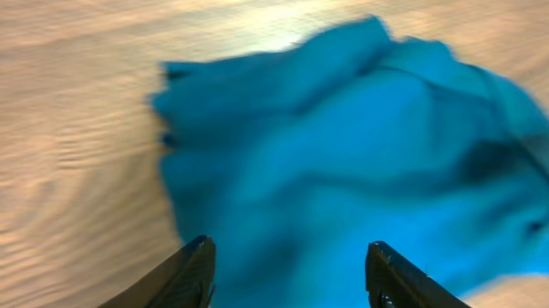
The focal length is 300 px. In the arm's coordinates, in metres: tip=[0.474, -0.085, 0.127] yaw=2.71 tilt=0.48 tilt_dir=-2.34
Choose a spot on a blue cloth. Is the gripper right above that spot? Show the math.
Blue cloth: pixel (351, 140)
Spot straight below the gripper: (266, 199)
Offset right in the image ≈ 0.060 m
Offset up in the image ≈ 0.037 m
Image right, in the arm's axes = (cos(yaw), sin(yaw)) = (cos(2.71), sin(2.71)) = (-0.908, 0.418)
Image up, in the arm's axes = (-sin(yaw), cos(yaw)) = (-0.418, -0.908)
Move = offset right · image right + offset up · image up = 0.060 · (-0.908, 0.418) + 0.037 · (-0.418, -0.908) = (-0.070, -0.009) m
Goal = tip + move = (0.474, -0.085) + (-0.070, -0.009) = (0.404, -0.094) m
Length of the move = √((-0.070)² + (-0.009)²) = 0.071 m
Lined up (within 0.02 m)? 0.071 ≥ 0.02, so no
